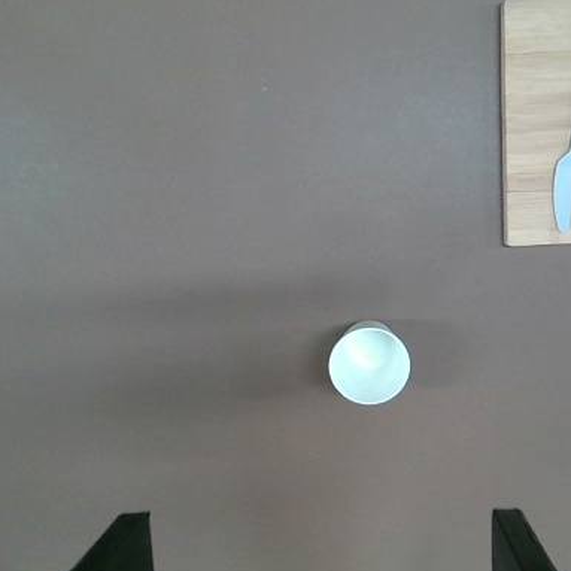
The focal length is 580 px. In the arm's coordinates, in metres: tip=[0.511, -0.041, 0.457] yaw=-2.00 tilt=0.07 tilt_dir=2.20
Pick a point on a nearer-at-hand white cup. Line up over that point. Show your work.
Nearer-at-hand white cup: at (367, 358)
Going straight down, the gripper lands at: (360, 287)
Offset right in the picture ≈ 0.007 m
Offset up in the picture ≈ -0.065 m
Picture right, in the arm's axes = (cos(yaw), sin(yaw)) = (cos(-2.00), sin(-2.00)) = (-0.416, -0.909)
Picture up, in the arm's axes = (-sin(yaw), cos(yaw)) = (0.909, -0.416)
Move = offset right × picture right + offset up × picture up = 0.007 × (-0.416, -0.909) + (-0.065) × (0.909, -0.416) = (-0.062, 0.021) m
Goal = tip + move = (0.511, -0.041) + (-0.062, 0.021) = (0.449, -0.020) m
Length of the move = √((-0.062)² + 0.021²) = 0.065 m
Lined up already (within 0.02 m)? 0.065 ≥ 0.02, so no
